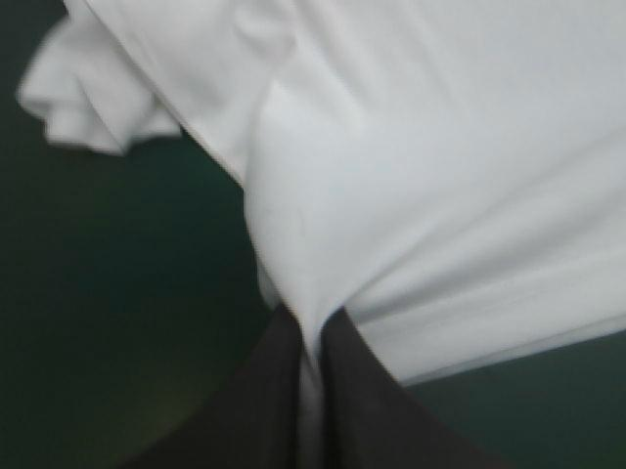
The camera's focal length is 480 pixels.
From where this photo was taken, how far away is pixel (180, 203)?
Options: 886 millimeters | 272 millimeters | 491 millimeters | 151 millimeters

272 millimeters

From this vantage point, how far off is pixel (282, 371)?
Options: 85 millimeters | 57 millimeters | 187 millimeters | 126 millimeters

85 millimeters

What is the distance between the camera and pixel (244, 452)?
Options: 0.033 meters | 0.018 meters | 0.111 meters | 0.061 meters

0.061 meters

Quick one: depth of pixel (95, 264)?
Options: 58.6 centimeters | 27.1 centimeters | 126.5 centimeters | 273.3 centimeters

27.1 centimeters

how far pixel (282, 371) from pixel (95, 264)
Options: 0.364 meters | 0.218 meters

0.218 meters

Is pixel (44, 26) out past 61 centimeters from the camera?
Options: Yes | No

No

